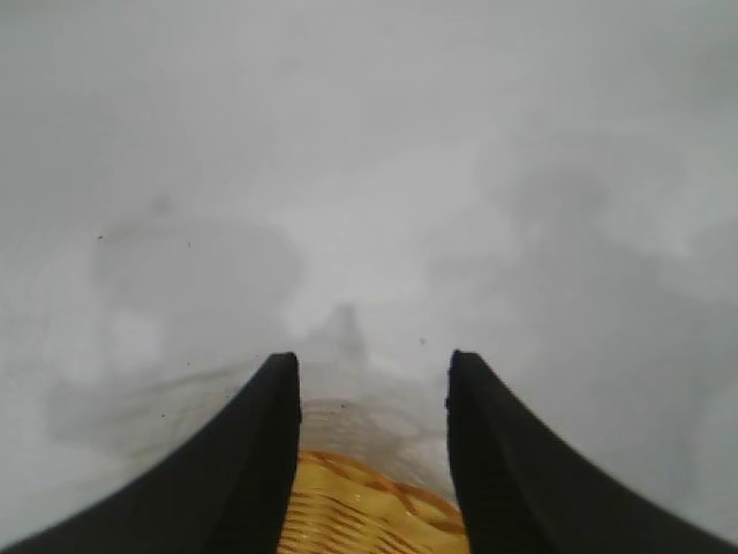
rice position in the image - No rice visible
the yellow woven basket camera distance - 10 inches
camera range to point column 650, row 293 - 11 inches
